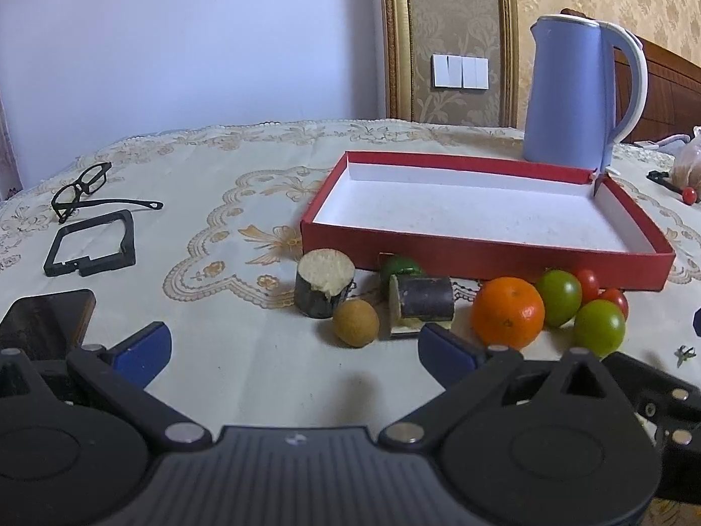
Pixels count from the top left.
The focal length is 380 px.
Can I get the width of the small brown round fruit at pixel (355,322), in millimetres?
About 25 mm across.
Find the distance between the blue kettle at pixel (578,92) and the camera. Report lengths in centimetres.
Depth: 38 cm.
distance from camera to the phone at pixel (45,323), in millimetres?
It's 217 mm away.
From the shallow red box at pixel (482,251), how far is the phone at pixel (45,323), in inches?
Roughly 12 in in a straight line.
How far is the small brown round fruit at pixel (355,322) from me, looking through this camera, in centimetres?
The camera is 20 cm from the small brown round fruit at pixel (355,322).
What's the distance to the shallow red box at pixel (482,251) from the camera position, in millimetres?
It's roughly 232 mm from the lens.
